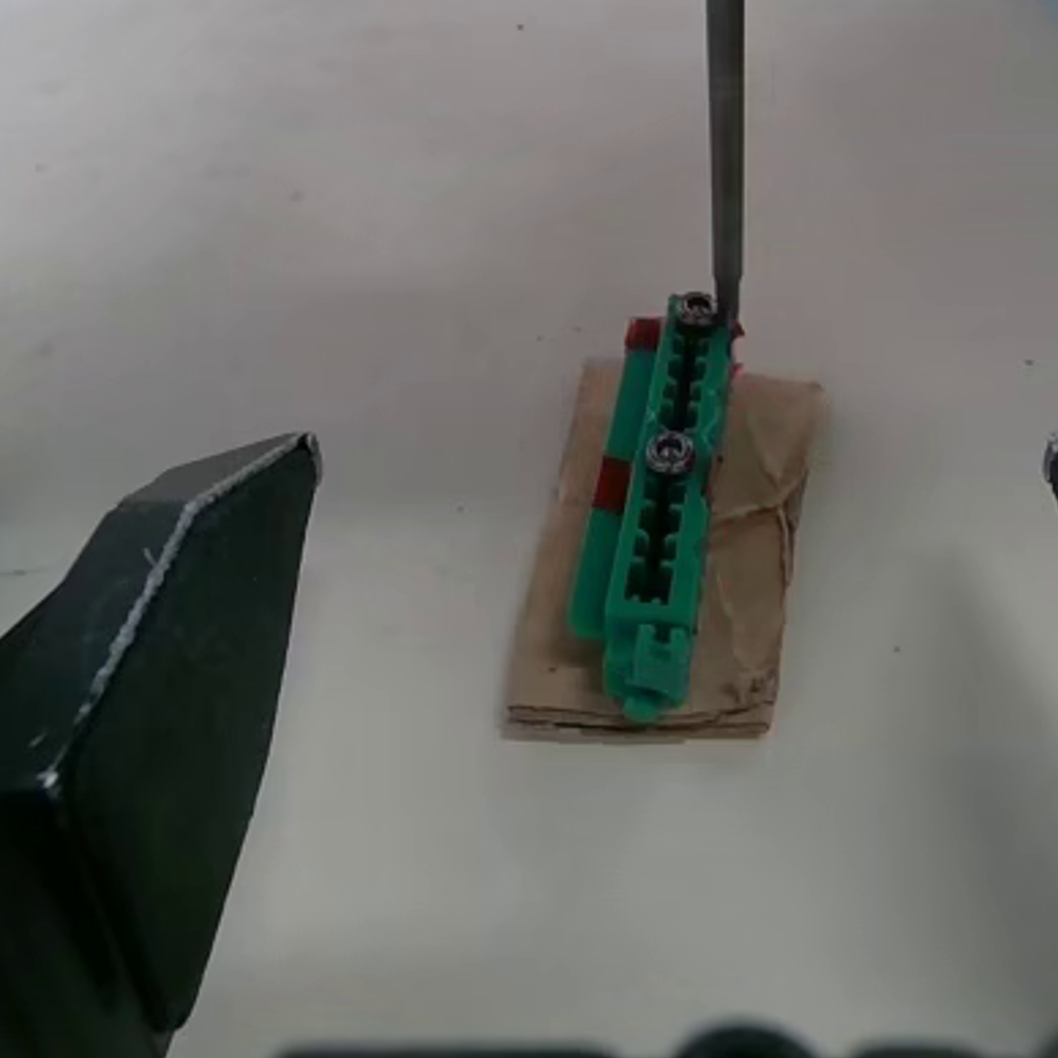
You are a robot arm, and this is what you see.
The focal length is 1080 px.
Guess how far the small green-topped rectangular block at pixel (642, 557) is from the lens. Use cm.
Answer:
11.0 cm
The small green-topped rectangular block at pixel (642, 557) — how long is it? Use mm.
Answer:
47 mm
